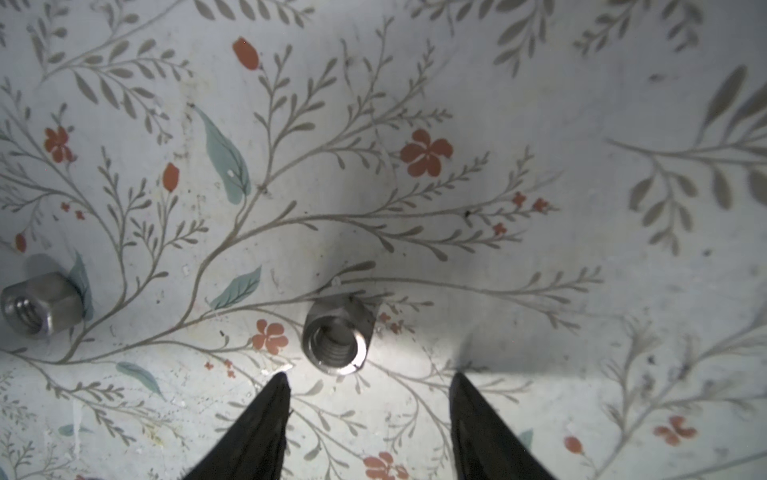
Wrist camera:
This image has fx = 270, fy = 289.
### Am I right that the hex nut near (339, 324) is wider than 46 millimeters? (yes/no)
No

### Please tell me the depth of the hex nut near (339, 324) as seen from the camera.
91 millimeters

